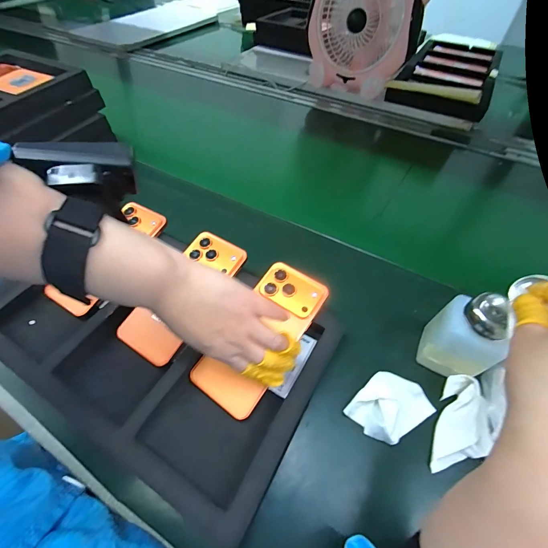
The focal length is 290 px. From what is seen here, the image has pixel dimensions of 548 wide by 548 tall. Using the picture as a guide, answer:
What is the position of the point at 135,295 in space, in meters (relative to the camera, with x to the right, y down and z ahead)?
(-0.096, 0.015, 0.203)

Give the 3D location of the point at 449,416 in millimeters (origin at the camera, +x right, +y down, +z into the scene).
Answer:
(172, 139, 284)

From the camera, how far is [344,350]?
333mm

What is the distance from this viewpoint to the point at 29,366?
0.29 meters

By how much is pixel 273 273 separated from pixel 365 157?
0.69m

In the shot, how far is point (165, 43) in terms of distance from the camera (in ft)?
3.52

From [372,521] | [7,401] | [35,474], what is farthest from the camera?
[7,401]

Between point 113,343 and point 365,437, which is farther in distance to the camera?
point 113,343

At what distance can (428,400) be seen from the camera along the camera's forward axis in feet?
0.97

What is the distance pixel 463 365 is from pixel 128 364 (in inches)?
13.39

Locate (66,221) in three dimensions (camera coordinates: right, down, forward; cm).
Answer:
(-12.5, -3.2, 17.5)

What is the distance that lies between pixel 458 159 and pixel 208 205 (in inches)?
43.04

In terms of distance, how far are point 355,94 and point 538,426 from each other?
78.3cm

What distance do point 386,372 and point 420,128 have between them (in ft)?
2.04

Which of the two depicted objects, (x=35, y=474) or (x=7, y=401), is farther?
(x=7, y=401)

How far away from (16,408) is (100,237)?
259 millimetres

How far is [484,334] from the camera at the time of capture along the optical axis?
9.89 inches

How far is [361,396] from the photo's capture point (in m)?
0.29

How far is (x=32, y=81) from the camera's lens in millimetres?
497

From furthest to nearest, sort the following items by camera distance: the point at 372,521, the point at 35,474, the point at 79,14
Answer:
the point at 79,14, the point at 372,521, the point at 35,474

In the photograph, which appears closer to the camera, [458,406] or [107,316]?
[458,406]

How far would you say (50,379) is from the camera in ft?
0.95

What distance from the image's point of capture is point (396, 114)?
0.69 metres
